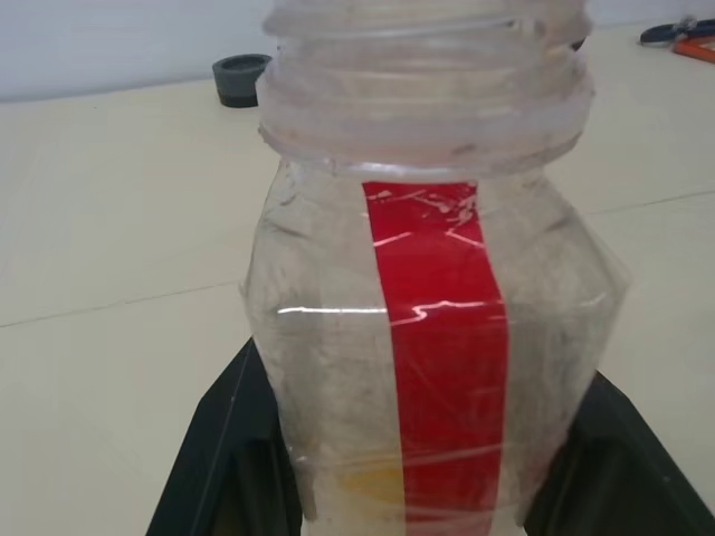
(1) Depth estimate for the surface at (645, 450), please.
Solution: Approximately 2.5 inches
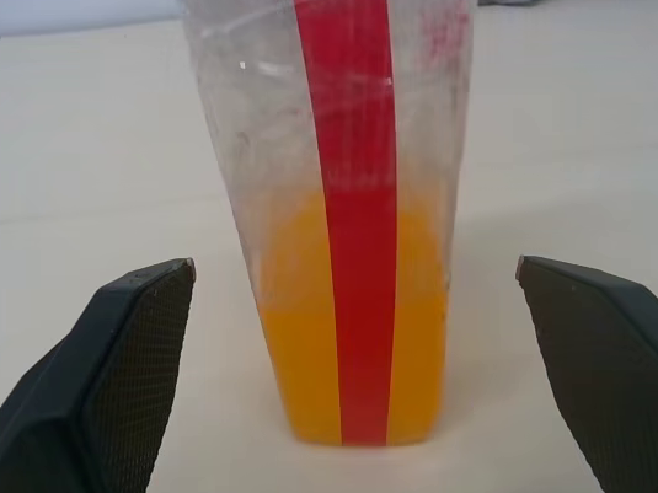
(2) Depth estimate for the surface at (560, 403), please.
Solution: Approximately 3.5 inches
